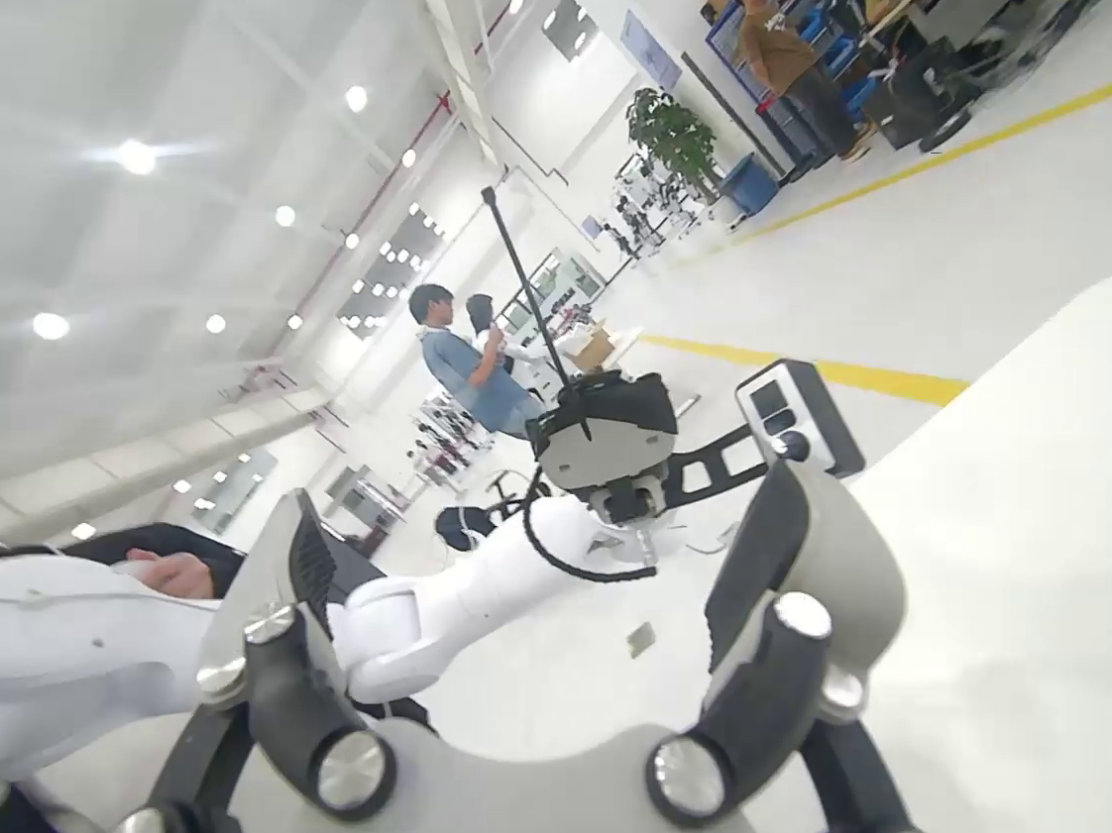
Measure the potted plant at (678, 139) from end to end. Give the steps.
Actual size ≈ 110.7 cm
Edge pixels: (632, 101), (714, 169)
Size in pixels = √((714 - 632)² + (169 - 101)²) = 107 px
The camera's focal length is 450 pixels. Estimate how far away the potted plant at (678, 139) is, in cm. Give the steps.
Depth = focal length × actual size / size in pixels = 450 × 110.7 / 107 = 465.6 cm
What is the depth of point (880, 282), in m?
2.161
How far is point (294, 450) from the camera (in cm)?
716.9
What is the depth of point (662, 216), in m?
6.254
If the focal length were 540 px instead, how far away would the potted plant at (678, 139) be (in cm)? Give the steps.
Depth = focal length × actual size / size in pixels = 540 × 110.7 / 107 = 558.7 cm
